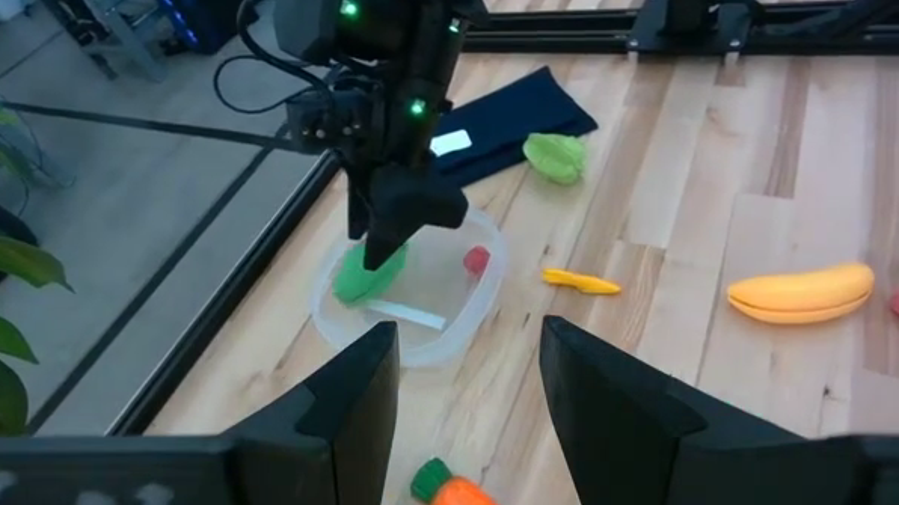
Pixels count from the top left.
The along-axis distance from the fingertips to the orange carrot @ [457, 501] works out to 156 mm.
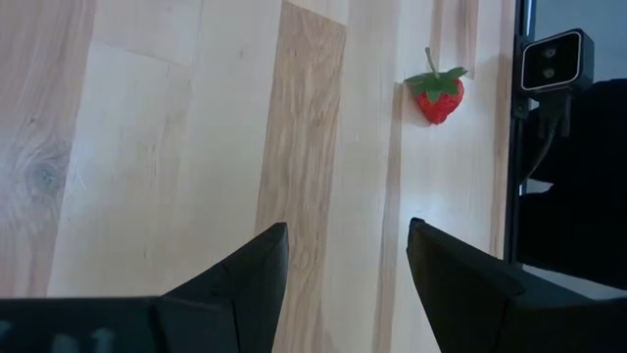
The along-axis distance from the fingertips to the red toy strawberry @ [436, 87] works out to 127 mm.
